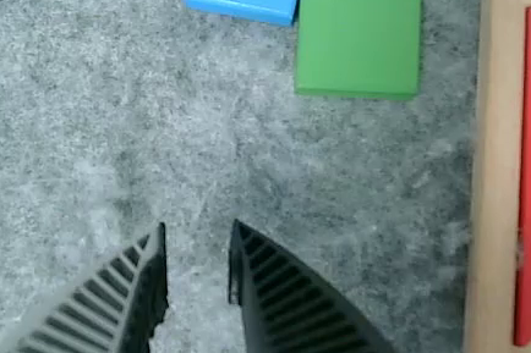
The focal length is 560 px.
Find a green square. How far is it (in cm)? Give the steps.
Location: (359, 25)
Endpoints: (299, 35), (419, 40)
Size in the image = sqrt((419 - 299)**2 + (40 - 35)**2) = 120 px
Actual size ~ 3.0 cm
Depth = focal length * actual size / size in the image = 560 * 3.0 / 120 = 14.0 cm
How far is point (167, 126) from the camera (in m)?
0.151
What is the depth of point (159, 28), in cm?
15.2
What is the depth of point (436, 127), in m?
0.148
